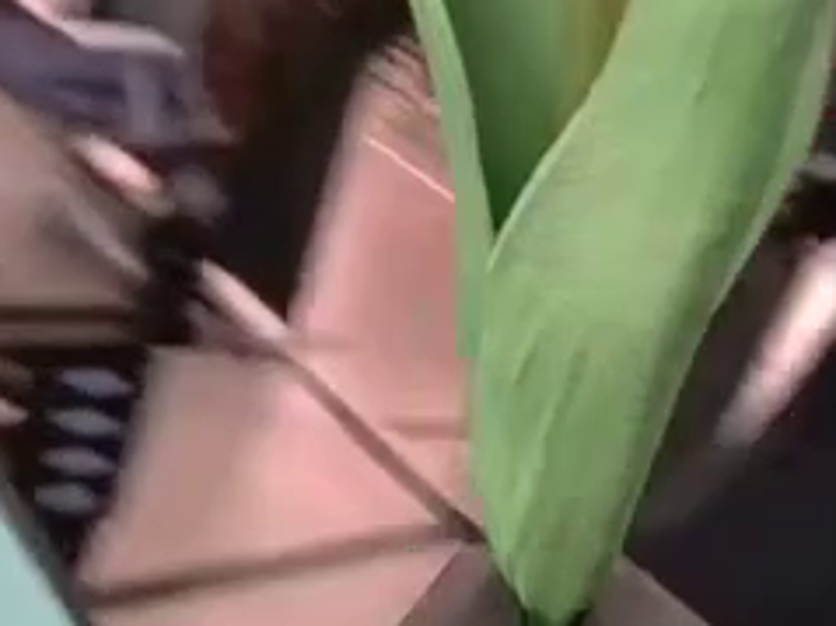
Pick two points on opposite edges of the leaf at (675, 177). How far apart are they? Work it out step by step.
True size ≈ 1.7 cm
Edges: (568, 127), (764, 219)
Size in pixels = sqrt((764 - 568)^2 + (219 - 127)^2) = 217 px
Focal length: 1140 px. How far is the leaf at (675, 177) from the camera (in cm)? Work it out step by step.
Distance = focal length * true size / size in pixels = 1140 * 1.7 / 217 = 8.9 cm
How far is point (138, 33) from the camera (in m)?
2.685
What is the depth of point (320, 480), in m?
2.608
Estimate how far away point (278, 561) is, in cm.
228.6
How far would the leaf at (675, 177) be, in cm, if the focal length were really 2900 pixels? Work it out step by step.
Distance = focal length * true size / size in pixels = 2900 * 1.7 / 217 = 22.7 cm
